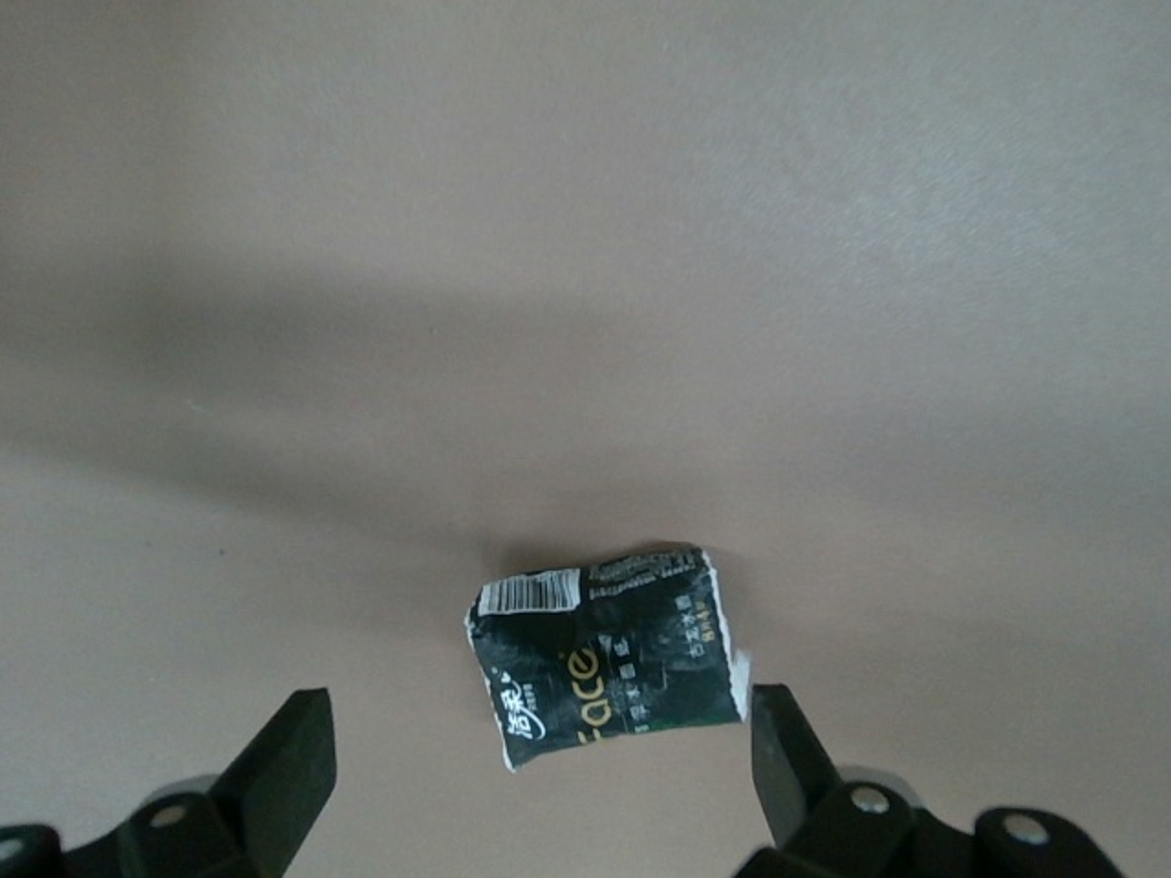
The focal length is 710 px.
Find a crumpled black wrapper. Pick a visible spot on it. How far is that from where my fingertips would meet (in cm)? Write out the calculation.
Where the fingertips would meet: pixel (543, 699), depth: about 16.4 cm
Crumpled black wrapper: pixel (608, 655), depth: about 19.3 cm
Forward = object depth - fingertip depth = 19.3 - 16.4 = 2.9 cm
Right of the fingertips: about 1.6 cm
Down from the fingertips: about -0.1 cm
Straight-line distance = sqrt(forward^2 + right^2 + down^2) = sqrt(2.9^2 + 1.6^2 + (-0.1)^2) = 3.3 cm
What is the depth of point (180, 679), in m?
0.241
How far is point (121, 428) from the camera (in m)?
0.219
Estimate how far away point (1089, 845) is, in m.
0.093
